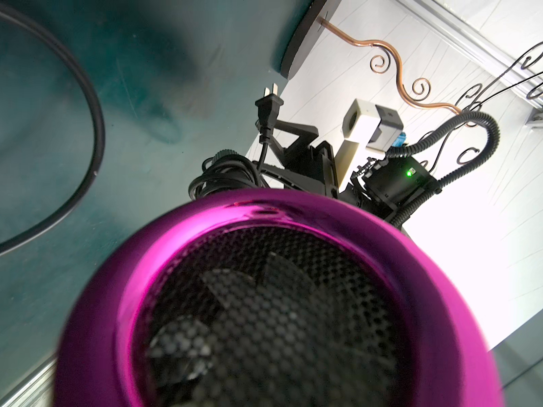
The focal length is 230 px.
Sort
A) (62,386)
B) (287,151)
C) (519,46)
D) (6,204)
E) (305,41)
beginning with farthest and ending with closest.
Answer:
1. (519,46)
2. (305,41)
3. (287,151)
4. (6,204)
5. (62,386)

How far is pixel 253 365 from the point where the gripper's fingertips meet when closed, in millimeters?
37

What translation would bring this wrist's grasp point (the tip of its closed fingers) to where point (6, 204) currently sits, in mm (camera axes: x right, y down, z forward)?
(-126, -47, 10)

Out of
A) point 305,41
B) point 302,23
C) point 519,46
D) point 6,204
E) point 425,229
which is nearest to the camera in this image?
point 6,204

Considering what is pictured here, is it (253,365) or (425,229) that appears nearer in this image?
(253,365)

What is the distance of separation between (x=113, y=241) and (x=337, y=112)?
58.8cm

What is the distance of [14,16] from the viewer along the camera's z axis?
7.1 centimetres

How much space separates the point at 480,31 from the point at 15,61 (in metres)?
0.777

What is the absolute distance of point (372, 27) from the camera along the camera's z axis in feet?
1.859

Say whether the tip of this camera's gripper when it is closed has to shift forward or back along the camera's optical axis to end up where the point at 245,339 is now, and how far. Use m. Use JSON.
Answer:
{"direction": "back", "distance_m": 0.034}

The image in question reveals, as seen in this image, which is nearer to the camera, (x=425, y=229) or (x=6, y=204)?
(x=6, y=204)

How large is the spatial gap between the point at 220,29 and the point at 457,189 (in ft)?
2.369

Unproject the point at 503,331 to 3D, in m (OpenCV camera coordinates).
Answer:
(0.694, 0.357, 0.716)

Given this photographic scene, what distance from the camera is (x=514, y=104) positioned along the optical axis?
1.892ft

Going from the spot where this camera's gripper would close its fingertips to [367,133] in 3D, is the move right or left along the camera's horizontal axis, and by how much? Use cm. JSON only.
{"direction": "right", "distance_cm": 9.2}

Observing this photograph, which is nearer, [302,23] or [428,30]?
[302,23]

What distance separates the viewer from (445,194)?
64.5 cm

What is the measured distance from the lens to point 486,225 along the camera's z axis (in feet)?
2.137

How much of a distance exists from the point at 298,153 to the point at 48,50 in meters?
0.238

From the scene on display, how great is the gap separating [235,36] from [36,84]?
165 millimetres

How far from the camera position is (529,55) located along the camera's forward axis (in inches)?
19.42

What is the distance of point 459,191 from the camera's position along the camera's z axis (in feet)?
2.097

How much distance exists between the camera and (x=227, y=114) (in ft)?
0.997

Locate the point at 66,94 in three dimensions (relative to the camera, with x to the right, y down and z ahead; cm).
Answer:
(-9.5, -4.7, 10.1)

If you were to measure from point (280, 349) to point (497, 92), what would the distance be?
810 millimetres

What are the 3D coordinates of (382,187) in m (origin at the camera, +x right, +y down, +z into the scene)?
(0.133, -0.019, 0.277)

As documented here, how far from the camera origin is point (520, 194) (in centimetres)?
62.3
